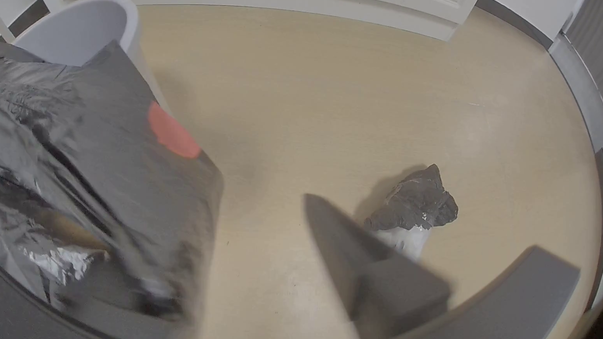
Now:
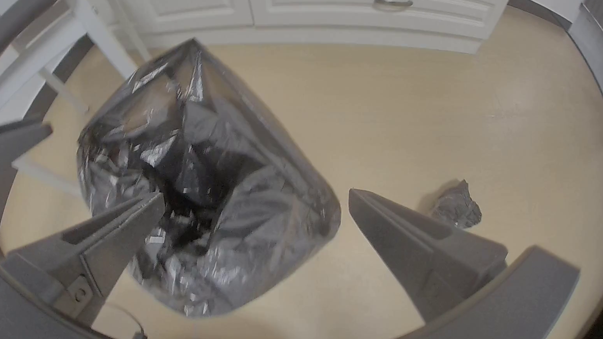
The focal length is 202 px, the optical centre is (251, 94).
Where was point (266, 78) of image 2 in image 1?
[208, 35]
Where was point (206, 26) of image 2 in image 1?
out of view
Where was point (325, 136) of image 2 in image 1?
[260, 97]
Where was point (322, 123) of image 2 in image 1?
[260, 83]
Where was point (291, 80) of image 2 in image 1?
[235, 39]
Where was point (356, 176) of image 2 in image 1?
[292, 146]
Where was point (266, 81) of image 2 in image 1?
[207, 38]
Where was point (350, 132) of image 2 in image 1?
[291, 95]
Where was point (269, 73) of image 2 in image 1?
[212, 31]
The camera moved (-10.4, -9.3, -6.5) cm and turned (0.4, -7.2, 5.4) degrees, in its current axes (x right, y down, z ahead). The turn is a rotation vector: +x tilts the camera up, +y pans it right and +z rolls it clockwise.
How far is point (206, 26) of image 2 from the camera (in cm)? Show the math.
In image 1: out of view, so can't triangulate
Estimated depth: about 65.2 cm
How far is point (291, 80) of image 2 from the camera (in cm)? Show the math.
In image 1: (235, 39)
Lens distortion: small
With the camera's turn undone = (235, 39) rotated by (-0.4, 7.2, -5.4) degrees = (255, 41)
Shift in y = 41 - 80 = -39 px
Pixels from centre = 41 - 94 = -53 px
Depth = (focal length * move down - pixels from centre * move ahead) / shift = (202 * (-9.3) - (-53) * (-6.5)) / (-39) = (-1878.6 - 344.5) / (-39) = -2223.1 / (-39) = 57.0 cm
